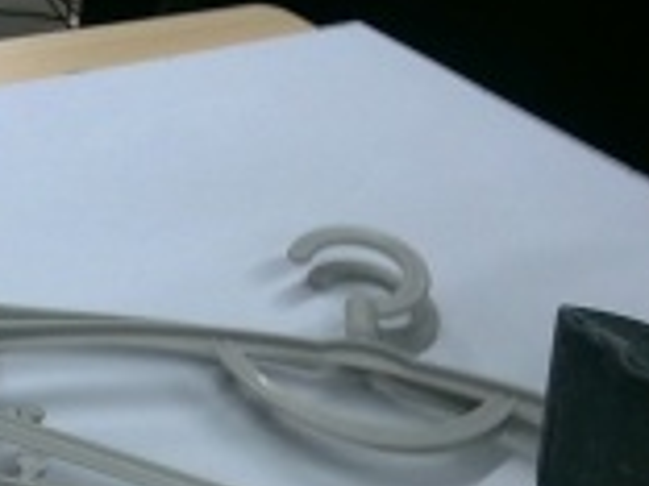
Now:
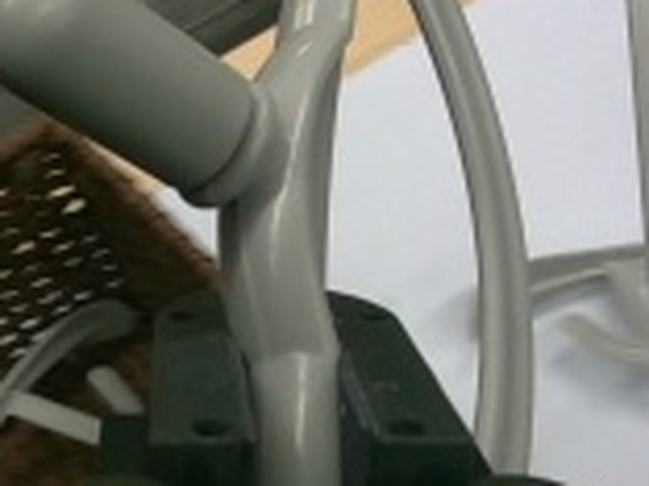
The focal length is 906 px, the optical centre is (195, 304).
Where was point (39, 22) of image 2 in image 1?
moved
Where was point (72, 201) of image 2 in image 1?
out of view
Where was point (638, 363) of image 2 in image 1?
out of view
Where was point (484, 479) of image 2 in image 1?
on the gripper
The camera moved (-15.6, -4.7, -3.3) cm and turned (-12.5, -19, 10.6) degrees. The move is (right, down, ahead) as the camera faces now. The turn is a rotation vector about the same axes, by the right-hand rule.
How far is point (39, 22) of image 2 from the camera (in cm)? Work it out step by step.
In image 1: it moved, so can't triangulate
Depth by eye ≈ 7.2 cm
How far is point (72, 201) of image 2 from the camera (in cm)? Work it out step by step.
In image 1: out of view, so can't triangulate
Depth by eye ≈ 36.6 cm
